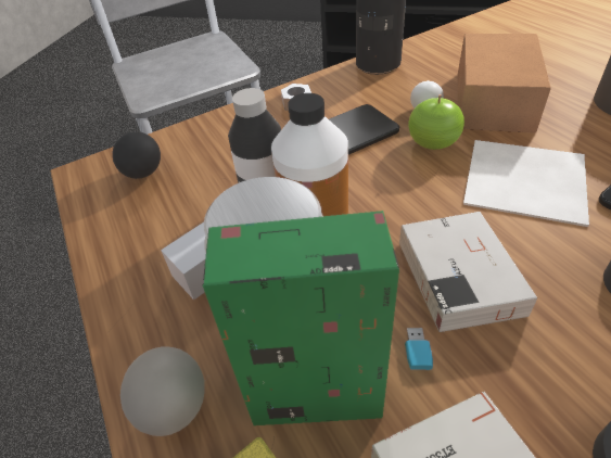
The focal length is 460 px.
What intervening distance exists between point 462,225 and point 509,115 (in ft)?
0.64

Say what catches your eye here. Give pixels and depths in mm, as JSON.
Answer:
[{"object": "box", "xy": [306, 314], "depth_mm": 245}, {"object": "bottle", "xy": [314, 153], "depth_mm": 387}, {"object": "plug", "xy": [418, 350], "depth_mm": 375}]

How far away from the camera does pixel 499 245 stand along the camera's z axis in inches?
16.31

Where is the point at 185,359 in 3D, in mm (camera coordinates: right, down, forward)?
(-87, 93, 332)

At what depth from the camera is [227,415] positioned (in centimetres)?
35.5

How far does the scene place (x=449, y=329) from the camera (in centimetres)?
39.1

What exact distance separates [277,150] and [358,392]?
204mm

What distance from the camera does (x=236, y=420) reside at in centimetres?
35.2

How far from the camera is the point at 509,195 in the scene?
0.49 metres

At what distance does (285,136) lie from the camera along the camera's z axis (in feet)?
1.29

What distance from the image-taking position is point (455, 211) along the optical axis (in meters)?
0.48

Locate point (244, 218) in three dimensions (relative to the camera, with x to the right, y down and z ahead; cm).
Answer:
(-4.0, -0.7, 30.3)

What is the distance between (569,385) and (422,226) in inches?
6.27

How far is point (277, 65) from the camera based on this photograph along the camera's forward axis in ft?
7.93

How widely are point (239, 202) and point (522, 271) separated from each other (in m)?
0.27
